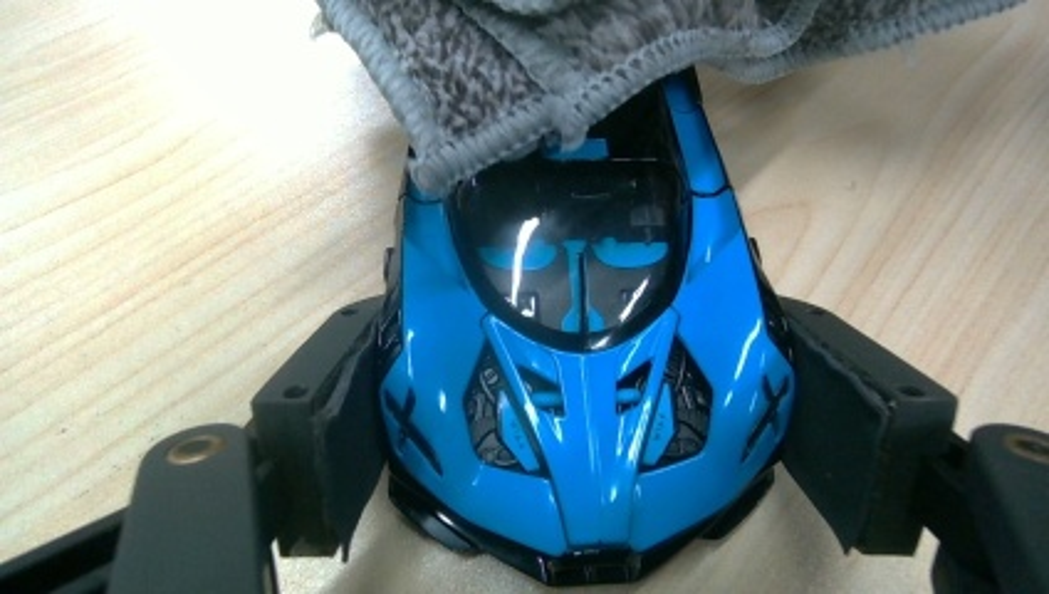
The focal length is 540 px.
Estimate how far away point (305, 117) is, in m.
0.147
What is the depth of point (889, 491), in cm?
6.4
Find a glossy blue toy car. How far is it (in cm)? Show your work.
Location: (587, 374)
Edge pixels: (387, 426), (767, 284)
Span in the image = √((767 - 387)² + (426 - 284)²) = 406 px
Actual span ≈ 6.0 cm
Depth = focal length × actual span / span in the image = 540 × 6.0 / 406 = 8.0 cm
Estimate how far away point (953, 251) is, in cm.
12.7
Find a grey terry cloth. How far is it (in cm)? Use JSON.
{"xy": [500, 73], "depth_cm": 7.7}
